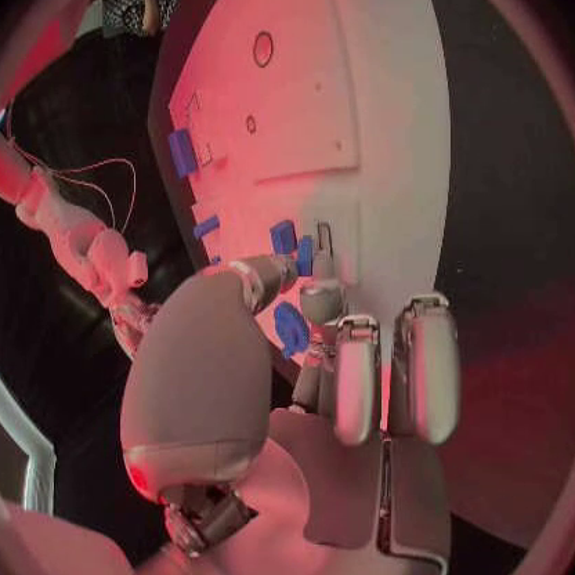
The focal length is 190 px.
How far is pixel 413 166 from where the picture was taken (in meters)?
0.079

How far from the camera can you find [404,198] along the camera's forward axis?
0.295 feet

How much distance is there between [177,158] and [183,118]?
0.179 ft

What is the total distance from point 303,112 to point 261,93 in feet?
0.139

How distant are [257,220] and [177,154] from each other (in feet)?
0.565

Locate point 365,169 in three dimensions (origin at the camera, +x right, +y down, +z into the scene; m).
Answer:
(0.046, -0.057, 0.099)

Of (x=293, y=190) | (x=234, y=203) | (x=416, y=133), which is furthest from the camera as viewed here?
(x=234, y=203)

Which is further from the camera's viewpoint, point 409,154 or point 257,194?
point 257,194

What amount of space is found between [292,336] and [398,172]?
0.614 feet

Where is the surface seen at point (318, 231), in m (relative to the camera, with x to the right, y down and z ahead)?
(0.023, -0.034, 0.139)

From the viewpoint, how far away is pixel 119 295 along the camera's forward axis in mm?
263

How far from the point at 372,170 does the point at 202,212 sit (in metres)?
0.281

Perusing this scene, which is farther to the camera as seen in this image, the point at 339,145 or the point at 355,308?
the point at 355,308

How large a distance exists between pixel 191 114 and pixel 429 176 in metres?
0.243

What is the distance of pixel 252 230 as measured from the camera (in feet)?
0.696

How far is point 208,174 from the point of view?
0.246 m

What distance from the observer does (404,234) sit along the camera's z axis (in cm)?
9.8

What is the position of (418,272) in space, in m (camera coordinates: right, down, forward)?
(0.081, -0.008, 0.100)

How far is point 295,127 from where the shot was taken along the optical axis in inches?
4.38

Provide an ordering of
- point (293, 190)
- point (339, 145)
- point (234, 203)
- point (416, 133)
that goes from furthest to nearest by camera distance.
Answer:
point (234, 203) > point (293, 190) > point (339, 145) > point (416, 133)

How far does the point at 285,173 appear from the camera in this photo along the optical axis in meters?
0.136

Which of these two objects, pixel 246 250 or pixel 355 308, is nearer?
pixel 355 308

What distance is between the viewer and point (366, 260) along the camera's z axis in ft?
0.412
